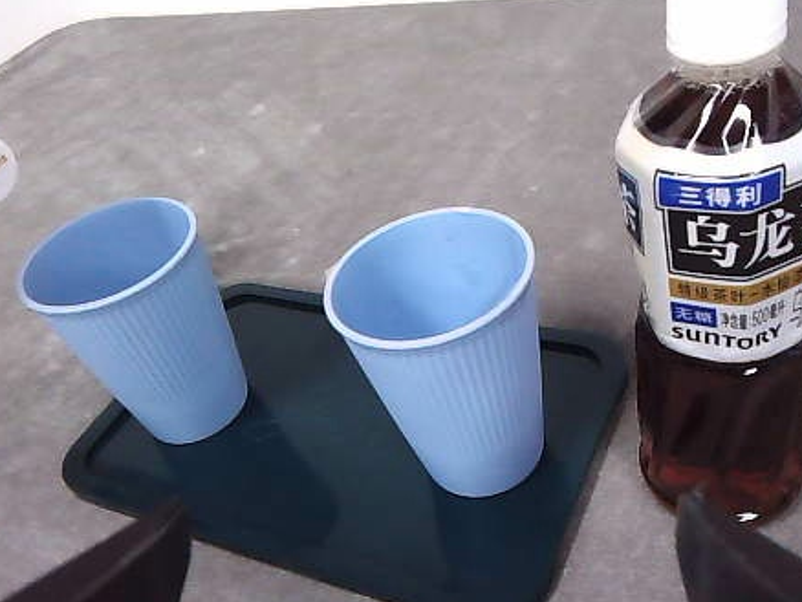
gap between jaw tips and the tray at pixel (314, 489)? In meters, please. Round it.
0.27 meters away.
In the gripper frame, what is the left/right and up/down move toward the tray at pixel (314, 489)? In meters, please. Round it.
In gripper coordinates, pointing the fingers straight at the tray at pixel (314, 489) calls for a shift of 0.06 meters to the left and 0.14 meters down.
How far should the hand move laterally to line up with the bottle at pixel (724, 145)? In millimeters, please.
Roughly 77 millimeters to the right for the bottle at pixel (724, 145).
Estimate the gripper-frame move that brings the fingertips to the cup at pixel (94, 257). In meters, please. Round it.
In the tool frame, the offset from the fingertips to the cup at pixel (94, 257) is 0.17 meters to the left, 0.04 meters down and 0.29 meters forward.
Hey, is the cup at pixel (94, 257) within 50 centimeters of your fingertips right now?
Yes.
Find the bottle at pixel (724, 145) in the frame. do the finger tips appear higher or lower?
The finger tips are lower in the frame.
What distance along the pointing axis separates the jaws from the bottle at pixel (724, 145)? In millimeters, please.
It's 118 millimeters.
